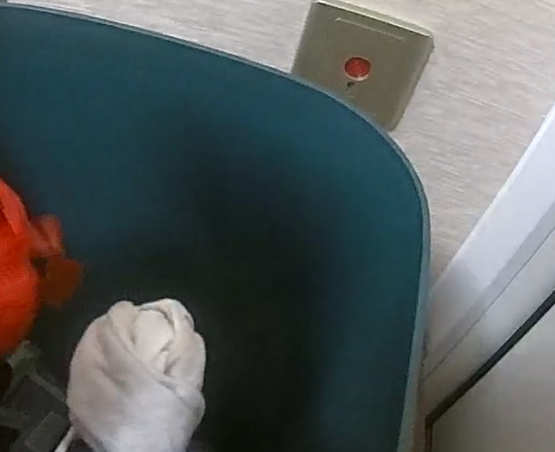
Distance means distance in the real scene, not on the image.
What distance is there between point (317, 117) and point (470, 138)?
0.850 feet

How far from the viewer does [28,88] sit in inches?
10.65

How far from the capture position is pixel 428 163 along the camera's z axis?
493 millimetres

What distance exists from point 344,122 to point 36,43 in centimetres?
13.5

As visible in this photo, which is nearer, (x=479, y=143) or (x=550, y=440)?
(x=550, y=440)

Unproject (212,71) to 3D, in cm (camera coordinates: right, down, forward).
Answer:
(-2.6, -6.5, 26.2)

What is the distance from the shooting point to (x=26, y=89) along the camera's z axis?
271 millimetres

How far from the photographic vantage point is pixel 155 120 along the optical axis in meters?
0.280

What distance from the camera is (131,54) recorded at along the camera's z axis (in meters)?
0.260

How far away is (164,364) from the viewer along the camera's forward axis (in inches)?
4.69

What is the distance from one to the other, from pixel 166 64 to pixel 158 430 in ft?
0.606

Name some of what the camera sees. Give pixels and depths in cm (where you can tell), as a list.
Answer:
- white wad (144, 384): 11.6 cm
- bin (406, 272)

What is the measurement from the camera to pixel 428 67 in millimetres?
446

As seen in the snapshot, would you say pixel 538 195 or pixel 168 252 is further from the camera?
pixel 538 195

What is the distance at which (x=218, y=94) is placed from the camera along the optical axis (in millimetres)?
269

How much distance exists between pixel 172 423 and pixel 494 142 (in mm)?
424

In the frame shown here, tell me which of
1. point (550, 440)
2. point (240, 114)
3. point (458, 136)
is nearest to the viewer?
point (240, 114)

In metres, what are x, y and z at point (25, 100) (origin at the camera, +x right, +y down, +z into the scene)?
(-0.114, -0.061, 0.275)
